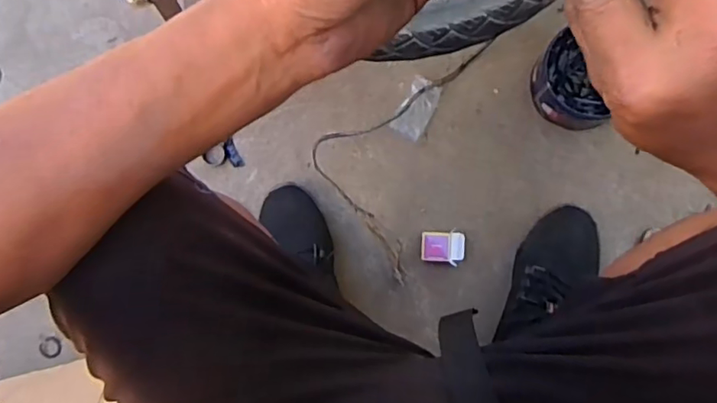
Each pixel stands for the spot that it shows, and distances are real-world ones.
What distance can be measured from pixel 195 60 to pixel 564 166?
0.604m

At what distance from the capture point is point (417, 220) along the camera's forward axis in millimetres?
757

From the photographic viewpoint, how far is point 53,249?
10.39 inches

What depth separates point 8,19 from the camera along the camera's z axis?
0.816m

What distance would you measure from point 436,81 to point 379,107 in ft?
0.280

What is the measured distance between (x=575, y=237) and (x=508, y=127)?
6.77 inches

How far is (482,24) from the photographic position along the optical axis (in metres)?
0.452

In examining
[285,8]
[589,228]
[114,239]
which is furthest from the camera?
[589,228]

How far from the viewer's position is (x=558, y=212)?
714 millimetres

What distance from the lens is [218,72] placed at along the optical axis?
0.244m

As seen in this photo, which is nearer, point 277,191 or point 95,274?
point 95,274

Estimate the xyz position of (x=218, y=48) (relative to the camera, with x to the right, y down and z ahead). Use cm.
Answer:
(-6.0, -6.6, 23.8)

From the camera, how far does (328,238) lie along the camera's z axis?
73.8cm

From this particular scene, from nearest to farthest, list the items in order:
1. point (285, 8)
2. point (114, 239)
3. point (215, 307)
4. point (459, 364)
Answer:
point (285, 8) → point (114, 239) → point (215, 307) → point (459, 364)

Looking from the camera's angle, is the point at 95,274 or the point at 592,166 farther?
the point at 592,166

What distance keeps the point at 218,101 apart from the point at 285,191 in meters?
0.499

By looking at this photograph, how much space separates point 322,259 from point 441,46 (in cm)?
34.1

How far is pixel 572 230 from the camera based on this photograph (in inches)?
27.79

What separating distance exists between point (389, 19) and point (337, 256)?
54.1 centimetres

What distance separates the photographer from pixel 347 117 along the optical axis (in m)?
0.774

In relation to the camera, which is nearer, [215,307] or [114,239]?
[114,239]

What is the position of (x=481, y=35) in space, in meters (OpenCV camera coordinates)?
(0.103, -0.139, 0.459)

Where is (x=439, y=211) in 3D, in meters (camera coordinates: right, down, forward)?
(0.112, 0.013, 0.760)
